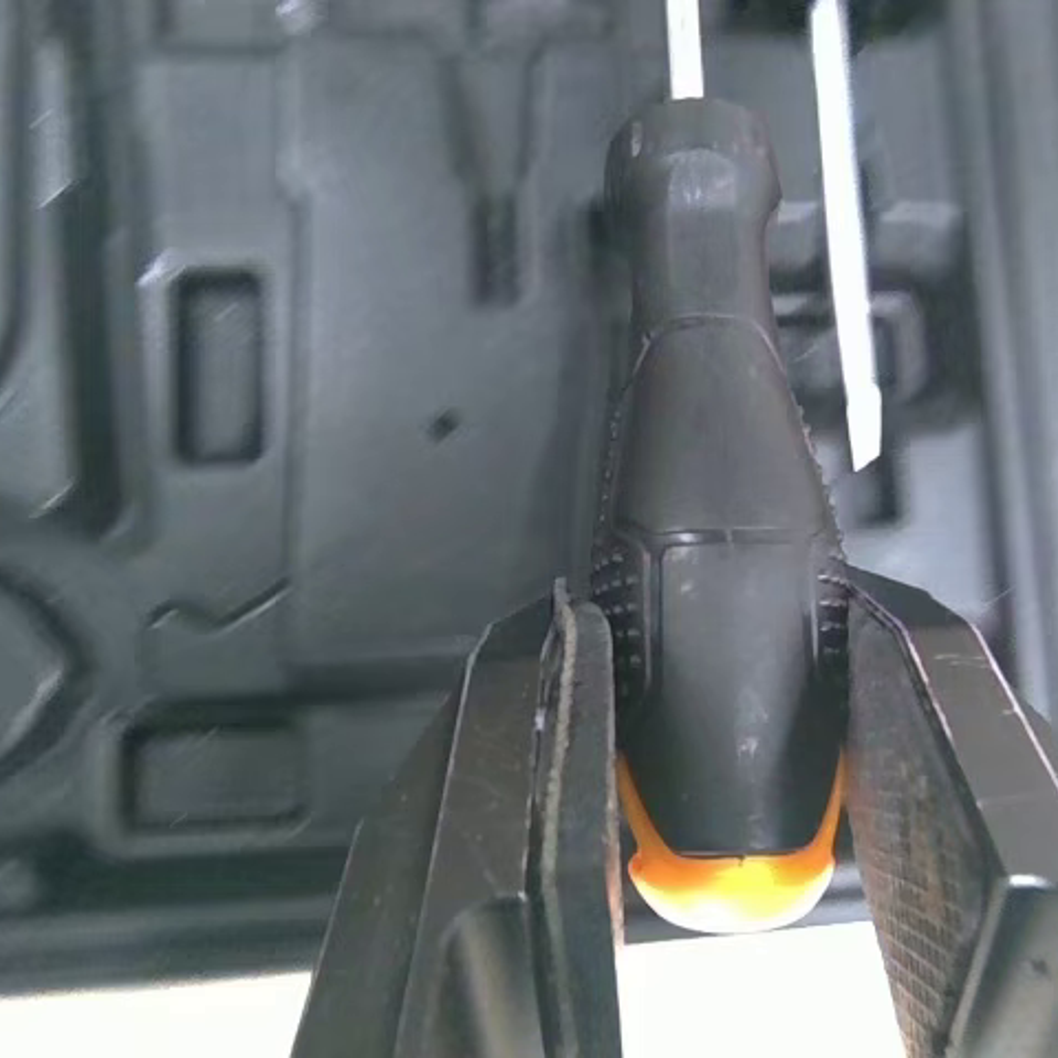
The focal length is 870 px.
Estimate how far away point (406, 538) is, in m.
0.12
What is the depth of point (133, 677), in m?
0.12
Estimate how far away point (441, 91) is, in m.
0.13
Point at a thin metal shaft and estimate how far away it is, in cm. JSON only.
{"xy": [851, 296], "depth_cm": 13.3}
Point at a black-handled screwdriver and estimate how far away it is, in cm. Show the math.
Location: (719, 534)
Endpoints: (609, 472), (811, 457)
Apparent size = sqrt((811 - 609)^2 + (472 - 457)^2) = 203 px
True size ≈ 2.1 cm
Distance = focal length * true size / apparent size = 870 * 2.1 / 203 = 9.0 cm
